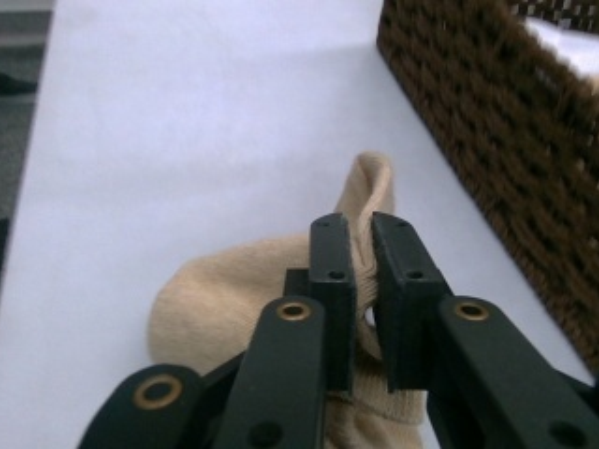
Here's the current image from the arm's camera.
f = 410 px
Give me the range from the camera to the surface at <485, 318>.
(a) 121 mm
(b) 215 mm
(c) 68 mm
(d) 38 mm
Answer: (c)
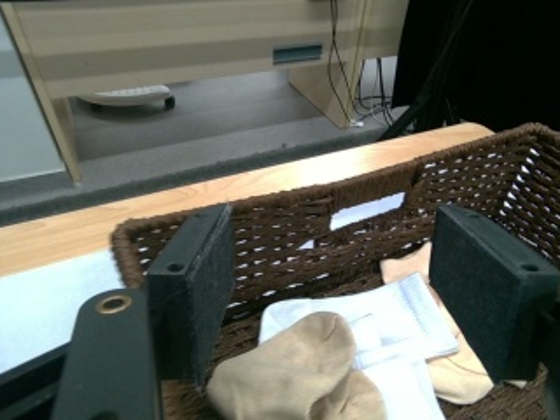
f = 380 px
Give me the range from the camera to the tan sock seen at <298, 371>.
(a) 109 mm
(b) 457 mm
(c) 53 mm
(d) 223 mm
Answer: (d)
